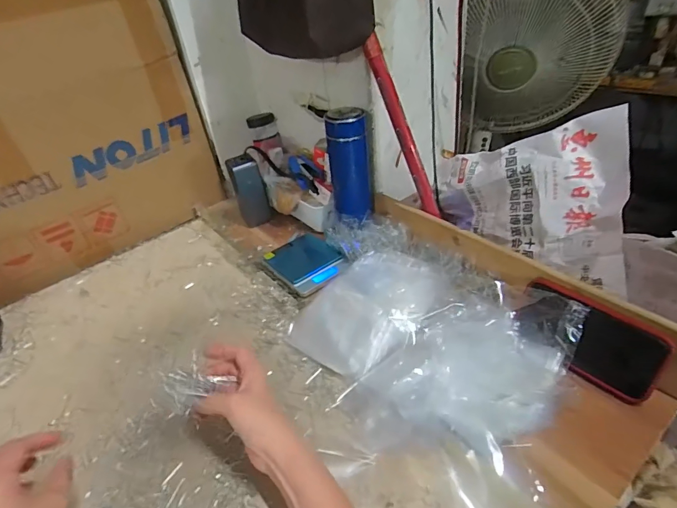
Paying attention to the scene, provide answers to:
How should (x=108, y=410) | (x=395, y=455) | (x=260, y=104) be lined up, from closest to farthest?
(x=395, y=455)
(x=108, y=410)
(x=260, y=104)

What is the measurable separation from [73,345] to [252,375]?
35.8cm

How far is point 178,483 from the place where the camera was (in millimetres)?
428

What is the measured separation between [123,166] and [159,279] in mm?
210

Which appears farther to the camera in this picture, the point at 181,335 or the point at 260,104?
the point at 260,104

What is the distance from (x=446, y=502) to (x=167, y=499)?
273mm

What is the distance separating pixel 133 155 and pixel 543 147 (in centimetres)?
65.6

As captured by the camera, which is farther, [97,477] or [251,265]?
[251,265]

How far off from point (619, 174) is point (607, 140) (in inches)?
1.75

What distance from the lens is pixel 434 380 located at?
479mm

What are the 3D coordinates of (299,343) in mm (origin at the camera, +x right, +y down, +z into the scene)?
(-52, 119, 555)

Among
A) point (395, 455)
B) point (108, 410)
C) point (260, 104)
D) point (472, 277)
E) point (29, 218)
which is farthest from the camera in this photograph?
point (260, 104)

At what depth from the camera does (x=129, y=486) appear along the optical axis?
1.414 feet

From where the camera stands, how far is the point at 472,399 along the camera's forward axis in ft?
1.50

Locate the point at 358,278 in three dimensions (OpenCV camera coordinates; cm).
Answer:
(2.8, 3.5, 58.8)

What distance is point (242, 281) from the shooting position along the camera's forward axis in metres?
0.67

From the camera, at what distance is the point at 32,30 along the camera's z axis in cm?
55.9

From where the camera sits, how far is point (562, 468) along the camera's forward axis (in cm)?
39.7

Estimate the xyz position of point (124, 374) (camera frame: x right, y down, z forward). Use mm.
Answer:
(-285, 160, 556)

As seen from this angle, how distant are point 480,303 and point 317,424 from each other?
256mm

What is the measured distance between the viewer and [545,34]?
816 mm

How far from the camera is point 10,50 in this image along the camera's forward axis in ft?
1.81

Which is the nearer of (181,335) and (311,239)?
(181,335)
